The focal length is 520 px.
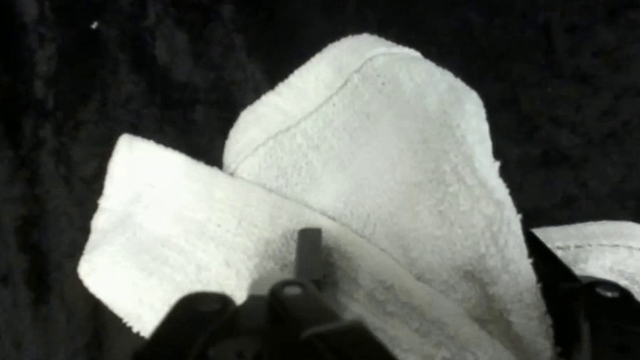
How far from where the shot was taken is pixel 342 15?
0.186 metres

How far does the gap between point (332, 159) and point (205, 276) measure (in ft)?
0.161

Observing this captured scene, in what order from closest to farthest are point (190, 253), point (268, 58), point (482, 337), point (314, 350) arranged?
point (314, 350) → point (482, 337) → point (190, 253) → point (268, 58)

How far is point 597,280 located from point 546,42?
0.091 m

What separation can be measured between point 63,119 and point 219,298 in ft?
0.365

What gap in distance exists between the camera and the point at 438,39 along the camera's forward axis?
184 mm

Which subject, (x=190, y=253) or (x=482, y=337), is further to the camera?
(x=190, y=253)

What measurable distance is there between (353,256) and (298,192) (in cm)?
2.5

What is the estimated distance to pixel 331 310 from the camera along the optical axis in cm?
11.3

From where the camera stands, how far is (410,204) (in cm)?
13.9

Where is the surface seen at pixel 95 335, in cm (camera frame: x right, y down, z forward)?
(-8.2, 5.6, 18.8)

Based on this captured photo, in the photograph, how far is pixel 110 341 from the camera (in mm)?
187

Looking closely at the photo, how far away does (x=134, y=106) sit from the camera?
18.7 centimetres

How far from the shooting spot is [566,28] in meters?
0.182

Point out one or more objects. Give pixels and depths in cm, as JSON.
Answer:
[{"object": "white cloth", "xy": [376, 204], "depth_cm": 14.2}]

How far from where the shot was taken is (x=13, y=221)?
0.189 meters

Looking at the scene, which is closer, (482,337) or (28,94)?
(482,337)

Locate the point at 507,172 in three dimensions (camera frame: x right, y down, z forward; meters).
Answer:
(0.066, -0.003, 0.183)
